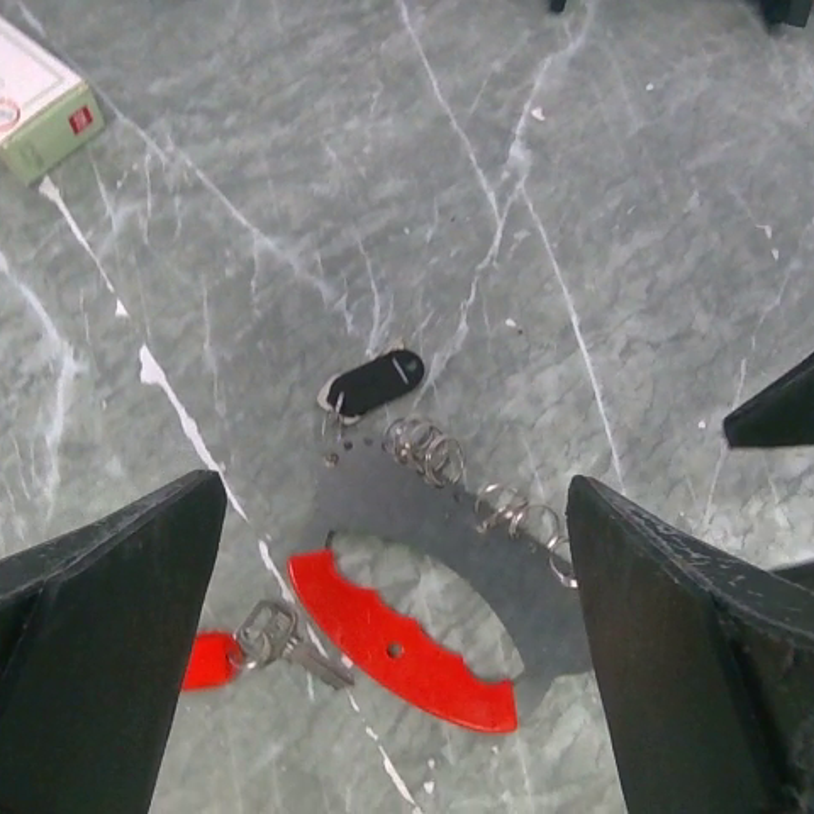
Operator: How should the black-tagged key at (377, 382) be displaced, using the camera's left/right, up/down and forward/back directions, so that it sits where the red-tagged key at (262, 641) is?
Robot: 0.046 metres to the left, 0.111 metres down and 0.042 metres back
Operator: Is the black-tagged key at (377, 382) wider than 0.01 metres in width?
Robot: yes
